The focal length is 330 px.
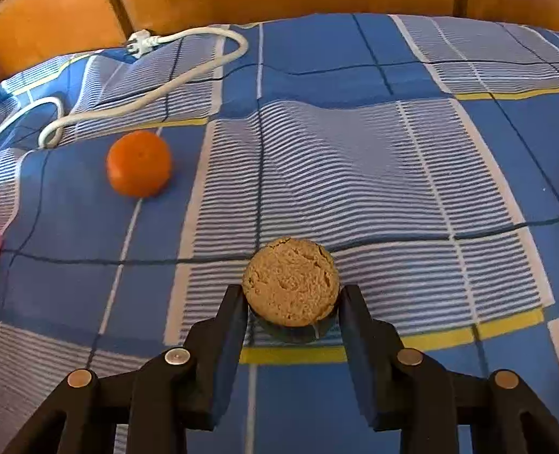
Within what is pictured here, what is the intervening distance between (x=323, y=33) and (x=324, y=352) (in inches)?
10.09

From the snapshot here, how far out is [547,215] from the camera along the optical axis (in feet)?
0.427

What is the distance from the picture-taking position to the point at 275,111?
0.202 meters

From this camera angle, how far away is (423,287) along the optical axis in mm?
127

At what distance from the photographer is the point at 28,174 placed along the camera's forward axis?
0.675 feet

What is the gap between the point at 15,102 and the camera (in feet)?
1.056

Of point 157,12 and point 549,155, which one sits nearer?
point 549,155

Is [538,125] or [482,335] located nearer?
[482,335]

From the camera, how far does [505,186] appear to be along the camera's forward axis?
146 mm

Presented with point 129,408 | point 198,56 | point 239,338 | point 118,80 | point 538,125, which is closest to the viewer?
point 129,408

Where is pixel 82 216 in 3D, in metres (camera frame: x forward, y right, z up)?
(0.184, -0.125, 0.005)

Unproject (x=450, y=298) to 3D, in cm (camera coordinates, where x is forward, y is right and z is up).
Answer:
(12.2, 7.0, -3.0)

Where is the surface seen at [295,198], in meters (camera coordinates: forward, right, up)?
(0.166, 0.008, 0.014)

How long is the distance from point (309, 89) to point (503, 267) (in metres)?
0.165

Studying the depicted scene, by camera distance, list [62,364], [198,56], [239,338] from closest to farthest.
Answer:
1. [239,338]
2. [62,364]
3. [198,56]

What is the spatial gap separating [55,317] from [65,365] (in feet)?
0.099

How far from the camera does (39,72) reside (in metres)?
0.311

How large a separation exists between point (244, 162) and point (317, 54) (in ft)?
0.401

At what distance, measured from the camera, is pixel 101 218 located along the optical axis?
18.1 centimetres

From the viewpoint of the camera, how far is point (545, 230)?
12.6cm

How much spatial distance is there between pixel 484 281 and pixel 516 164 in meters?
0.080

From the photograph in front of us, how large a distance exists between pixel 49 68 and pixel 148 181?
0.314 meters
